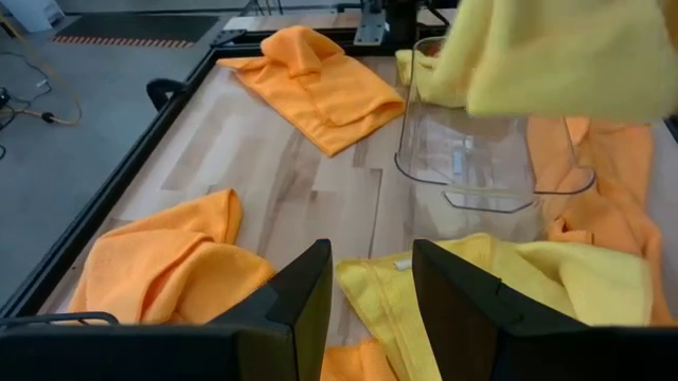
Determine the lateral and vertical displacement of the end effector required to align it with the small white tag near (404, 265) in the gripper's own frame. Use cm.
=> right: 5.3 and down: 13.3
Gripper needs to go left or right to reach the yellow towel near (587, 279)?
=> right
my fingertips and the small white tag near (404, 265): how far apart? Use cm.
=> 25.3
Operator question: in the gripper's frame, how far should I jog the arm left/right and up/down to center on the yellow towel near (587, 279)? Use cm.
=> right: 19.3 and down: 10.8
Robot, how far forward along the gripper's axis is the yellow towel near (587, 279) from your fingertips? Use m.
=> 0.145
